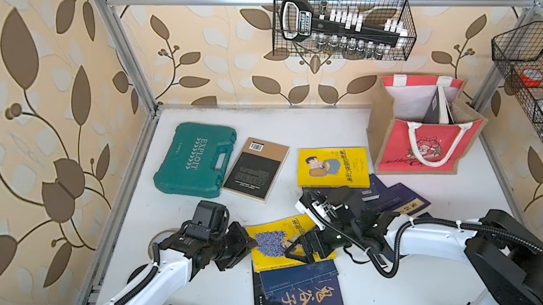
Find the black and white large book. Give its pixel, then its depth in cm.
(441, 112), 92.3 cm
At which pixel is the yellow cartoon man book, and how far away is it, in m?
(317, 167), 1.024 m
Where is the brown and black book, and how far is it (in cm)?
(254, 175), 102.3 cm
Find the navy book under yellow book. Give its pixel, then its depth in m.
(376, 194), 0.952 m
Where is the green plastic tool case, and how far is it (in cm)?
(195, 162), 100.8 cm
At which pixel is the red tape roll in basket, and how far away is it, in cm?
(531, 78), 81.3 cm
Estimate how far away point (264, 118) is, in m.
1.203
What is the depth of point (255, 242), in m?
0.848
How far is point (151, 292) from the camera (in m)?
0.504
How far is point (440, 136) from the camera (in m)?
0.938
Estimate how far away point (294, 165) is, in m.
1.055
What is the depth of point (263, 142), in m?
1.115
